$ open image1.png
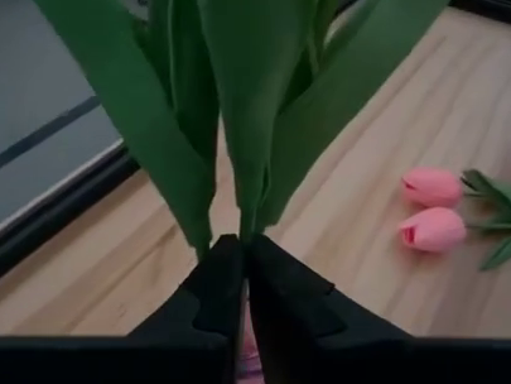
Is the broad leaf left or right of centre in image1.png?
Right.
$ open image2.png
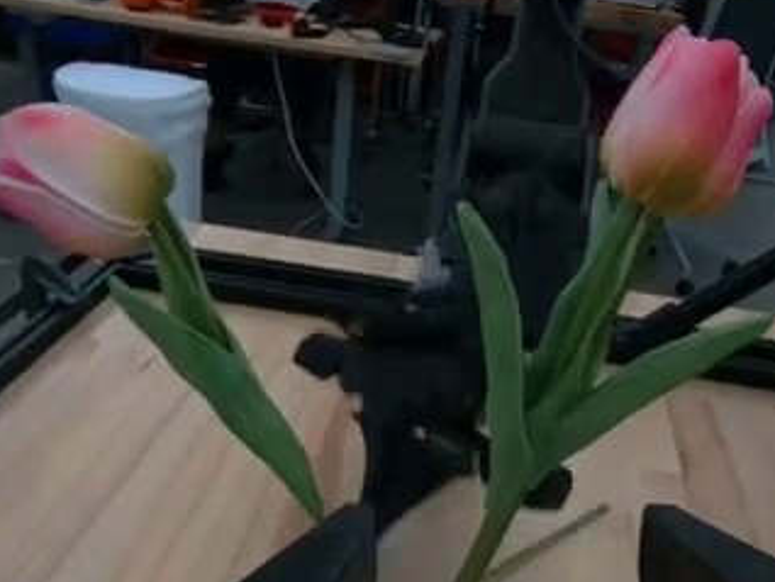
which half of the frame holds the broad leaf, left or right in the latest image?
Left.
